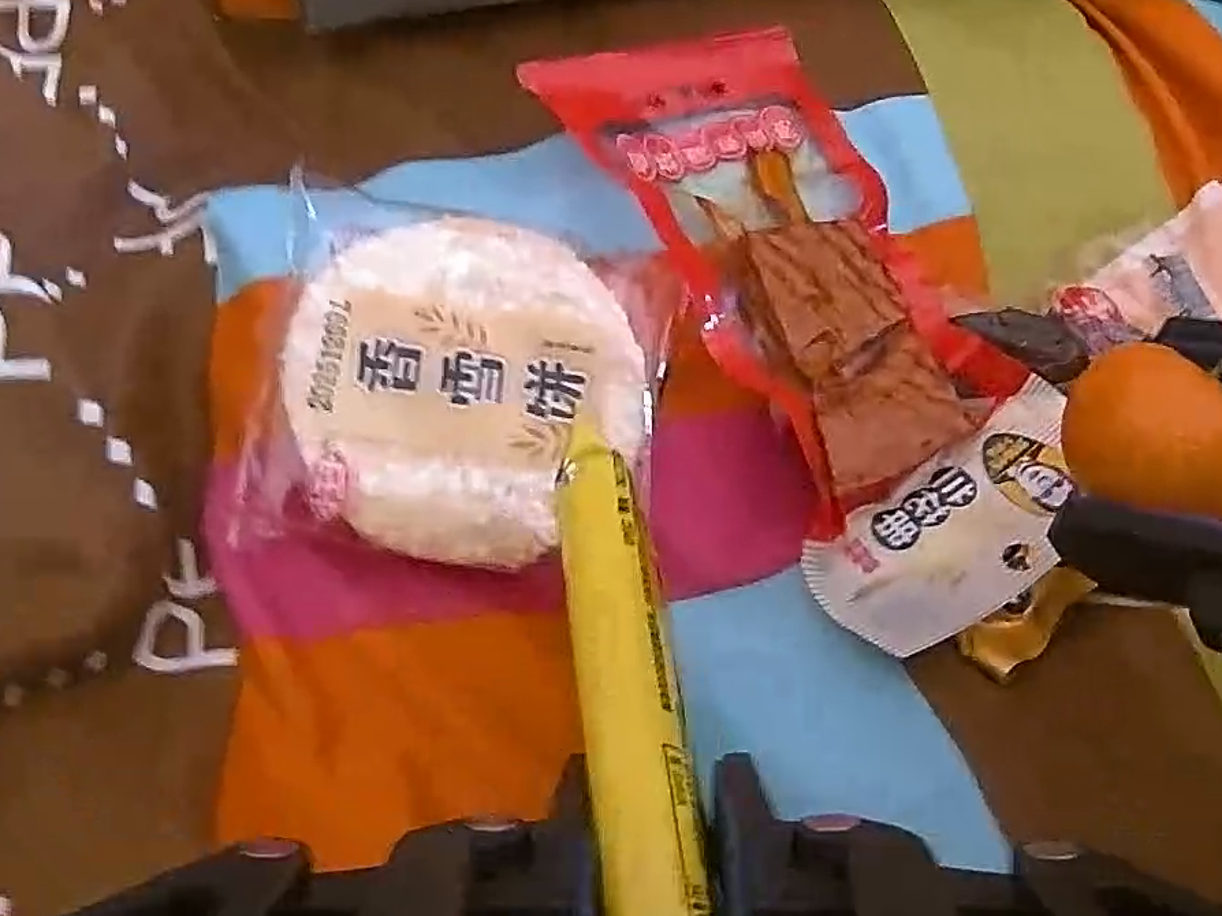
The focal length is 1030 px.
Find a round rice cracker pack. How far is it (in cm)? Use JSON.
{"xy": [453, 395], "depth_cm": 18.7}
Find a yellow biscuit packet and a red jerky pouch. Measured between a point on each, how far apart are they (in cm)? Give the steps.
Yellow biscuit packet: pixel (637, 730), depth ≈ 12.5 cm
Red jerky pouch: pixel (788, 265), depth ≈ 22.2 cm
Gap across the image ≈ 9.0 cm
Depth gap = 22.2 - 12.5 = 9.7 cm
Distance = √(gap across the image² + depth gap²) = √(9.0² + 9.7²) = 13.2 cm
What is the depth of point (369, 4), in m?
0.24
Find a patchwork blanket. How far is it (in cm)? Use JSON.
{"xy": [1034, 142], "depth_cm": 26.3}
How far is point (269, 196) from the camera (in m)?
0.22
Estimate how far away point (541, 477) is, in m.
0.19
